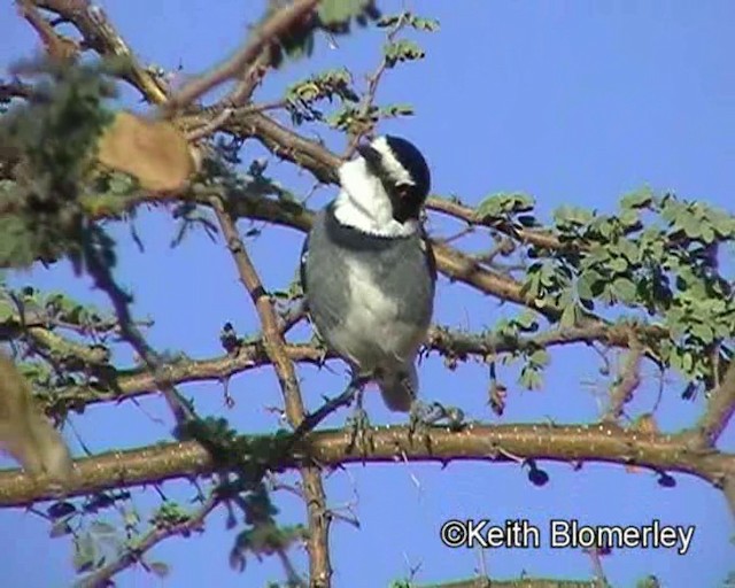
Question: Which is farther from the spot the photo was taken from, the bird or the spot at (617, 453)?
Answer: The bird.

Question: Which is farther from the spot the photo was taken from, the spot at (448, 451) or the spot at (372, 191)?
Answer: The spot at (372, 191).

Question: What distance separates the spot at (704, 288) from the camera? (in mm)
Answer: 654 mm.

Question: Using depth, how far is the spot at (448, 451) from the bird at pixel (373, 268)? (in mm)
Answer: 208 mm.

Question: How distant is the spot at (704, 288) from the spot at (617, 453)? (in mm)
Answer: 70 mm.

